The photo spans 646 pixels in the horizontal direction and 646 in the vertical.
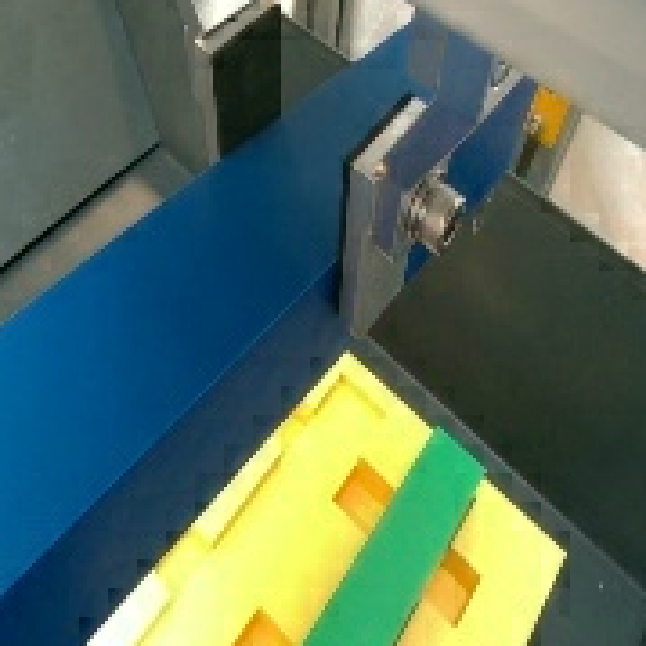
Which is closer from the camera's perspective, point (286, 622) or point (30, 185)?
point (286, 622)

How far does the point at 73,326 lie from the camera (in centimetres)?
11.6

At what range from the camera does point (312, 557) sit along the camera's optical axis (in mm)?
347

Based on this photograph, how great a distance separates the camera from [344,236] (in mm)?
130

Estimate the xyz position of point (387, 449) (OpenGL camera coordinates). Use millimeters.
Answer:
(44, -65, -390)

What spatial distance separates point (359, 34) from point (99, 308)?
43.9 cm

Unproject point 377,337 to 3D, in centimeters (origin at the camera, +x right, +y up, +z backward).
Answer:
(4.7, -1.0, -50.1)

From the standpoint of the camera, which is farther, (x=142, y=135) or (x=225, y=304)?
(x=142, y=135)

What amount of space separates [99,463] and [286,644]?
261mm

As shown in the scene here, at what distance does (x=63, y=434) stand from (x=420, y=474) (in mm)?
278

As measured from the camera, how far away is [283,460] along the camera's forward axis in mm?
384

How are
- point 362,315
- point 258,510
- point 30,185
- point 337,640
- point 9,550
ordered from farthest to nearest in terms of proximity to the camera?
point 30,185
point 258,510
point 337,640
point 362,315
point 9,550

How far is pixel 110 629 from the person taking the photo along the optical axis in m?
0.308

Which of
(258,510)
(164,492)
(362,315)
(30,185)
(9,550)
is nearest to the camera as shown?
(9,550)

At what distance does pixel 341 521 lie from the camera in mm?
360

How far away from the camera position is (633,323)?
366 millimetres

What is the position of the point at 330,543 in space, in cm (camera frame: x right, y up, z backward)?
(0.4, -10.4, -35.2)

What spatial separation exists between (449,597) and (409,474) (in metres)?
0.072

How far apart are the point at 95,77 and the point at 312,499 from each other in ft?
1.259

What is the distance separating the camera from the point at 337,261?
0.440 ft

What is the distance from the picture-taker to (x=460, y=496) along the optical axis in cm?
34.9

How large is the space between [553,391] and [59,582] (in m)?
0.382

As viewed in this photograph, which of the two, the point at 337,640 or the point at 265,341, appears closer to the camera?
the point at 265,341
